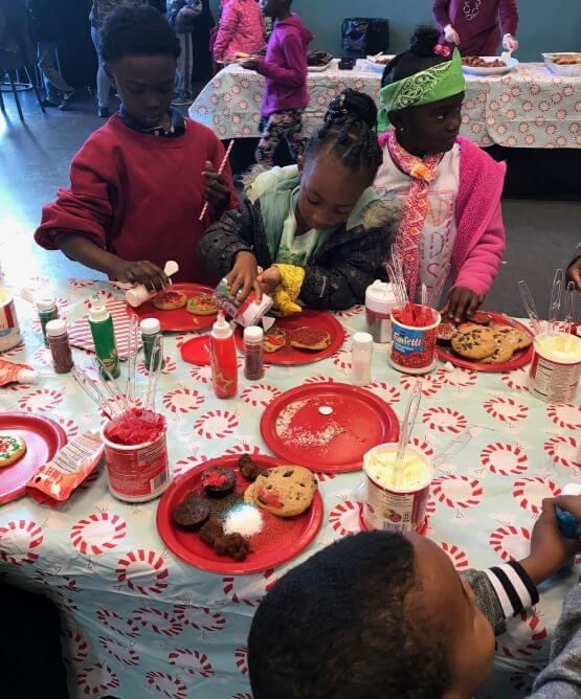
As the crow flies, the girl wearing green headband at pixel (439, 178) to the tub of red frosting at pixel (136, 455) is 0.92 m.
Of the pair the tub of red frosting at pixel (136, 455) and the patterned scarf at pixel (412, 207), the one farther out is the patterned scarf.
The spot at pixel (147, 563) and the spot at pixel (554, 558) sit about 0.53 m from each other.
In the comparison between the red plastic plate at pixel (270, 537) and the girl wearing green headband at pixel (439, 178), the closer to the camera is the red plastic plate.
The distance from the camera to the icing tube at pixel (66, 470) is 1.32 m.
